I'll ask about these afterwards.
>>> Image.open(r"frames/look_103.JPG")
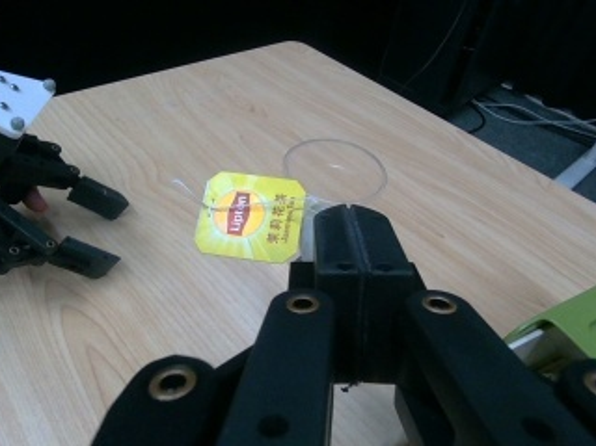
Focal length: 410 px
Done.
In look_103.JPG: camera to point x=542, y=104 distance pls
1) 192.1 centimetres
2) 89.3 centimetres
1
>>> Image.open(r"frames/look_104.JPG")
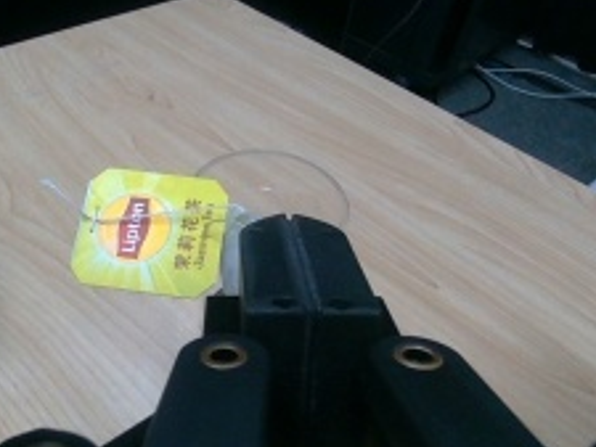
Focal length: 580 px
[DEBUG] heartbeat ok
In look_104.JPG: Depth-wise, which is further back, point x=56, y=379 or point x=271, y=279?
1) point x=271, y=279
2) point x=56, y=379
2
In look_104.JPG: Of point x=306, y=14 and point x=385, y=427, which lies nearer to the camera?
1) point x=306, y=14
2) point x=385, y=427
2
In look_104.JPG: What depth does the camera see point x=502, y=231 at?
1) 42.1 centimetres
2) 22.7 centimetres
1
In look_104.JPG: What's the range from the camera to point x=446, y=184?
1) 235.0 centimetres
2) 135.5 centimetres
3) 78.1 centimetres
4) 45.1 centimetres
4
